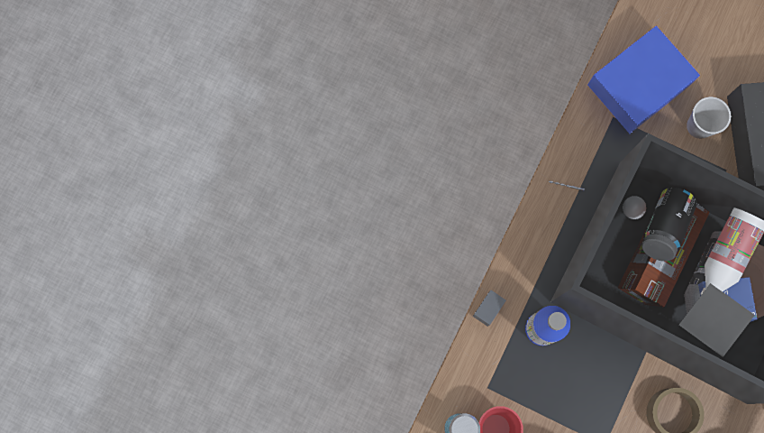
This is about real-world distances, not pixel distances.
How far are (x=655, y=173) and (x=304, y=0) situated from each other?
4.353 feet

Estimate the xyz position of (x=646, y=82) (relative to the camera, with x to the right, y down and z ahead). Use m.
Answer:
(0.493, -0.249, 2.031)

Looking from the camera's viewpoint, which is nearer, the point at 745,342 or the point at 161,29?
the point at 745,342

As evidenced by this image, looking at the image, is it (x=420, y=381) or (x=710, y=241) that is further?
(x=420, y=381)

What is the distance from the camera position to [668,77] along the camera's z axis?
2.033m

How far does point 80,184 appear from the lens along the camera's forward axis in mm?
2894

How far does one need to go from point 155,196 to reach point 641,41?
1.404 metres

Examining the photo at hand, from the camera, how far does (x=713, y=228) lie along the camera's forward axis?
80.50 inches

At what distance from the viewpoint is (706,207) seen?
2.026 meters

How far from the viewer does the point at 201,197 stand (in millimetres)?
2890

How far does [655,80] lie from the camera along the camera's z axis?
203.2cm

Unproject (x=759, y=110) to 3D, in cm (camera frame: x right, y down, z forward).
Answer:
(69.5, -19.5, 200.4)

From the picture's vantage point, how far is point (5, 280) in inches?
112.12

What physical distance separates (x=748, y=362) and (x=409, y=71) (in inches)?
51.35

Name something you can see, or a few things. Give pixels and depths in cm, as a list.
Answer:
- cup (708,118): 208.1 cm
- block (489,308): 197.9 cm

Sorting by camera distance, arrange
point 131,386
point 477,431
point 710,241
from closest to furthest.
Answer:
point 477,431
point 710,241
point 131,386

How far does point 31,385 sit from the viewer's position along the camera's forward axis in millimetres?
2800

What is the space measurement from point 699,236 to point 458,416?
585mm
